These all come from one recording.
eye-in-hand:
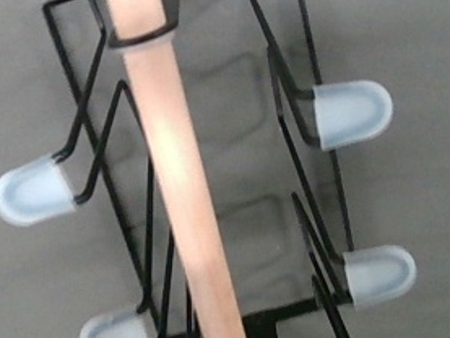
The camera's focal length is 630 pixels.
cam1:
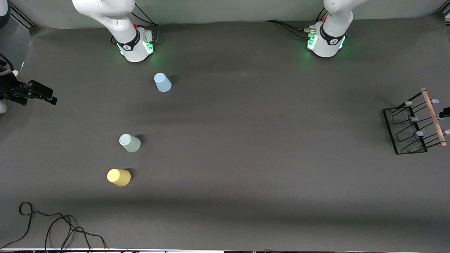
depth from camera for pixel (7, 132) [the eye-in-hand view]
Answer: 354 mm
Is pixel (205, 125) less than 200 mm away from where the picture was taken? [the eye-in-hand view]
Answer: no
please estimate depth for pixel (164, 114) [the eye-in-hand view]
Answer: 173 mm
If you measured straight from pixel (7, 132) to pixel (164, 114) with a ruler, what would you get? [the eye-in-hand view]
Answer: 210 mm
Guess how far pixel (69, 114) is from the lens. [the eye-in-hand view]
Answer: 352 mm
